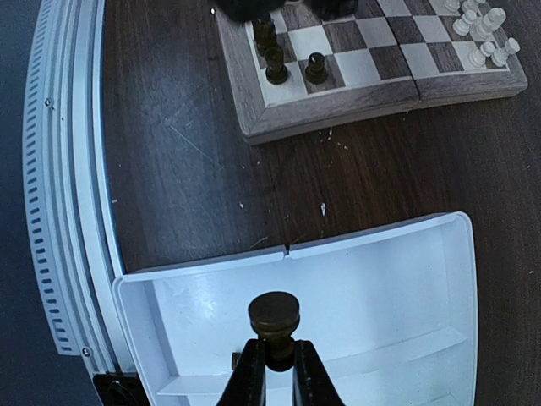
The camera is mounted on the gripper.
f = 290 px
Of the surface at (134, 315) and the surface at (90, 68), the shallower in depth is the surface at (134, 315).
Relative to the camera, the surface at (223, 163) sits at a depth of 22.9 cm.
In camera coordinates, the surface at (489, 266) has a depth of 20.9 cm.
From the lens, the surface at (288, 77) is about 20.5 cm away.
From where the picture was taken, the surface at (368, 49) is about 20.1 cm away.
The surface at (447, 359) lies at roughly 20.2 cm from the camera.
